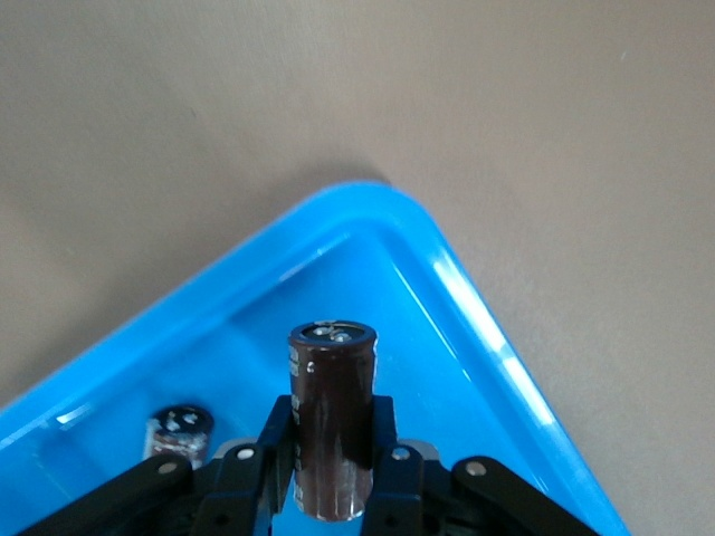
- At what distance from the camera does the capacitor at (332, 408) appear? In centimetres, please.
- 13.8 cm
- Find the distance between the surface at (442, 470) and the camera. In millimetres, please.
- 118 mm
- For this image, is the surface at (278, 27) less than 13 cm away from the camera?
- No
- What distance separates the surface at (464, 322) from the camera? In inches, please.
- 7.2 in
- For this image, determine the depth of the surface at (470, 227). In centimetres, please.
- 20.6 cm
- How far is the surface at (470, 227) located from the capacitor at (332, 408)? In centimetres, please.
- 11.2 cm
